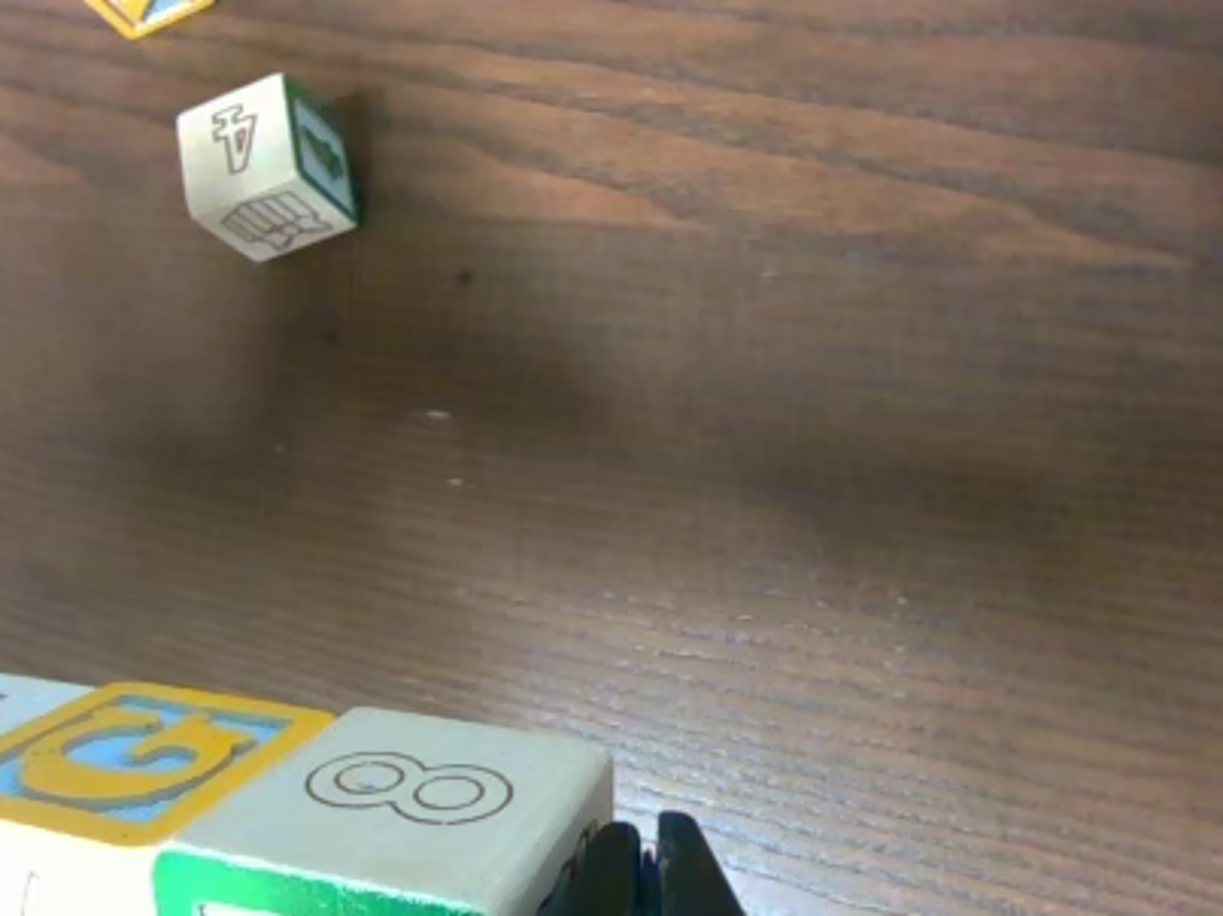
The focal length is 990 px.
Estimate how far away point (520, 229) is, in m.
0.243
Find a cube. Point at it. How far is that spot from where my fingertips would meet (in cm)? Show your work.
Where the fingertips would meet: at (617, 903), depth ≈ 9.5 cm
Cube: at (268, 168), depth ≈ 22.8 cm
Ahead = object depth - fingertip depth = 22.8 - 9.5 = 13.3 cm
Right of the fingertips ≈ -8.1 cm
Down from the fingertips ≈ -12.2 cm
Total distance = sqrt(ahead^2 + right^2 + down^2) = sqrt(13.3^2 + (-8.1)^2 + (-12.2)^2) = 19.8 cm
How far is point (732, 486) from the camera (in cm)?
22.0
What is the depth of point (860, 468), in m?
0.213
